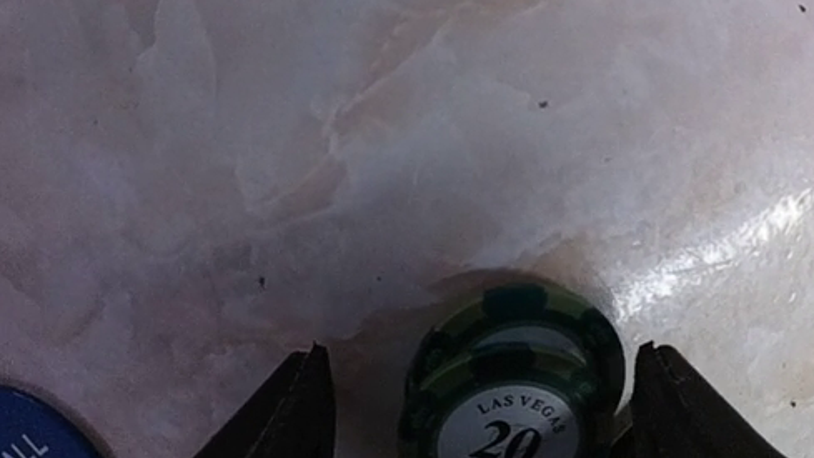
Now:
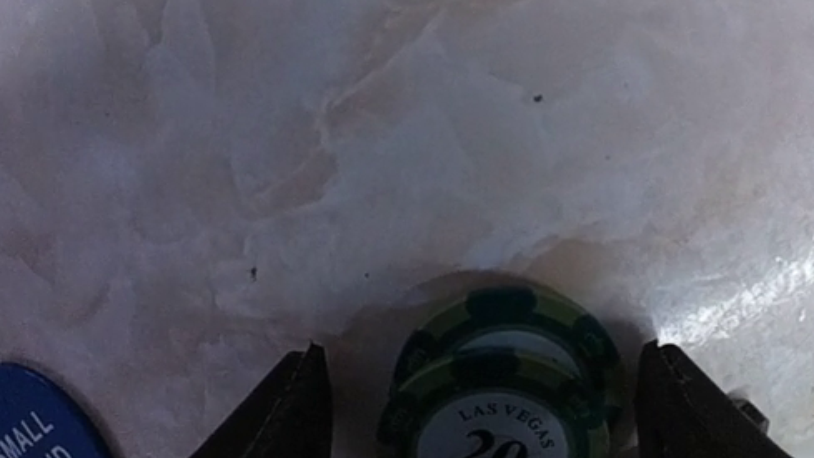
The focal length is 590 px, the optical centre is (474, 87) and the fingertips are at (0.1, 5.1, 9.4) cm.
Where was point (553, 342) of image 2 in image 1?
[563, 334]
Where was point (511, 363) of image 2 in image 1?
[527, 357]
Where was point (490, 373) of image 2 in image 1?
[507, 368]
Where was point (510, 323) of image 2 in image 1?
[523, 320]
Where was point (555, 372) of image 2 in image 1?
[566, 362]
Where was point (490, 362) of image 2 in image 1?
[506, 357]
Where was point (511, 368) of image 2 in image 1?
[527, 362]
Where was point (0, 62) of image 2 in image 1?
out of view
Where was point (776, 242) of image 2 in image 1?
[754, 235]
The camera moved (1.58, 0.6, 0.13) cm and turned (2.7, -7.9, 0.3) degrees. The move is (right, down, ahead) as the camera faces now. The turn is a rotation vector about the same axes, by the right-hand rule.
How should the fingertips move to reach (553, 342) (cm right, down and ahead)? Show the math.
In image 1: (563, 334)
Lens distortion: significant, but it mostly cancels in the depth
With the camera's turn undone = (563, 334) rotated by (-2.7, 7.9, -0.3) degrees = (653, 375)
Parallax in x = 653 − 553 = 100 px
Pixels from centre = 653 − 474 = 179 px
Depth = (focal length × move right − pixels from centre × move ahead) / parallax = (590 × 1.58 − 179 × 0.13) / 100 = (932.2 − 23.27) / 100 = 908.93 / 100 = 9.1 cm
Right of the camera ≈ 1.3 cm
Down from the camera ≈ 4.2 cm
Offset = (right, down, depth) − fingertips = (1.3, 4.2, 9.1) − (0.1, 5.1, 9.4) = (1.2, -0.9, -0.3) cm
Between the fingers? yes
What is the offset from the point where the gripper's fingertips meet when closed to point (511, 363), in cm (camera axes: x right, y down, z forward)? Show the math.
In image 1: (527, 357)
Lens distortion: significant, but it mostly cancels in the depth
With the camera's turn undone = (527, 357) rotated by (-2.7, 7.9, -0.3) degrees = (614, 398)
Parallax in x = 614 − 511 = 103 px
Pixels from centre = 614 − 474 = 140 px
Depth = (focal length × move right − pixels from centre × move ahead) / parallax = (590 × 1.58 − 140 × 0.13) / 103 = (932.2 − 18.2) / 103 = 914 / 103 = 8.9 cm
Right of the camera ≈ 0.6 cm
Down from the camera ≈ 4.5 cm
Offset = (right, down, depth) − fingertips = (0.6, 4.5, 8.9) − (0.1, 5.1, 9.4) = (0.5, -0.6, -0.5) cm
Between the fingers? yes
